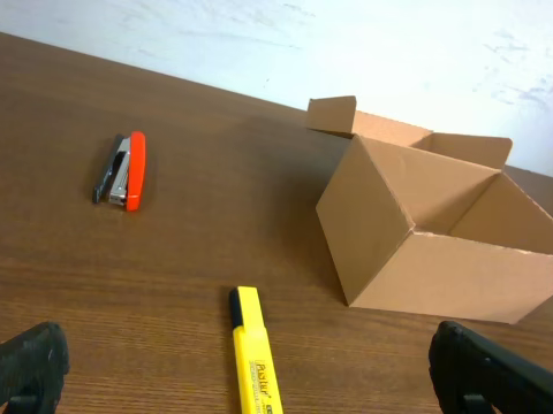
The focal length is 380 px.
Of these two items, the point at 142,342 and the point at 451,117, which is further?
the point at 451,117

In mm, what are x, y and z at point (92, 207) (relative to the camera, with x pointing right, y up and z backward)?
(-159, -1, -313)

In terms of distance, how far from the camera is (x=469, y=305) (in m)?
0.360

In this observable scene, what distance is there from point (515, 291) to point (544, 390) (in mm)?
342

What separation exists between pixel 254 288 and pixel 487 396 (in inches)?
9.62

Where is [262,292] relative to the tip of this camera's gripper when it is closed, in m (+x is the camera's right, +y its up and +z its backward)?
(-0.005, -0.037, -0.215)

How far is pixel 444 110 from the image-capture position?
2.258ft

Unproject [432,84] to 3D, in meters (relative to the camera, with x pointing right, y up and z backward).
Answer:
(0.263, 0.208, -0.650)

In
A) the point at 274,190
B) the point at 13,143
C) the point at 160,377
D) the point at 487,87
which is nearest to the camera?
the point at 160,377

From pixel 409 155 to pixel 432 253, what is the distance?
0.139m

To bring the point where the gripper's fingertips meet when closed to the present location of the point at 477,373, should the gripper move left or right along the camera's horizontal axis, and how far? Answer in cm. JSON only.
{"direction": "right", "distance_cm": 4.9}

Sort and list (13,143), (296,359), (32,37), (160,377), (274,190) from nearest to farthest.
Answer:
(160,377) → (296,359) → (13,143) → (274,190) → (32,37)

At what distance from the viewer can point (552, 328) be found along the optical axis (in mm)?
417

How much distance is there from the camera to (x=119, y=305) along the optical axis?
25.4cm

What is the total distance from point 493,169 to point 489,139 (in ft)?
0.181

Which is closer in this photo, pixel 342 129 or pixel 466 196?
pixel 342 129

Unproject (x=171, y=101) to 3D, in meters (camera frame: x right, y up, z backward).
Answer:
(-0.146, 0.145, -0.507)

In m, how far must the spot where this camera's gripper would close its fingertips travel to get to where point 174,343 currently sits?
0.176

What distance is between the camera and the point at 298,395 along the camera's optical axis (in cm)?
25.4

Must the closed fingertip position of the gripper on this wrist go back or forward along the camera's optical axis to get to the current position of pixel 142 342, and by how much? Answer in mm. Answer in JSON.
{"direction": "forward", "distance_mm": 146}

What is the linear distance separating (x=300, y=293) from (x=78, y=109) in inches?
12.85

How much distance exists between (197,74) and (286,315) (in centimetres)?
42.7

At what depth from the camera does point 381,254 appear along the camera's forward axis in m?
0.304

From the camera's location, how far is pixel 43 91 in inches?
16.58

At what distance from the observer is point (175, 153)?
1.369 ft

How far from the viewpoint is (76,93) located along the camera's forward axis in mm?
443

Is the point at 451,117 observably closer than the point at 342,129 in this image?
No
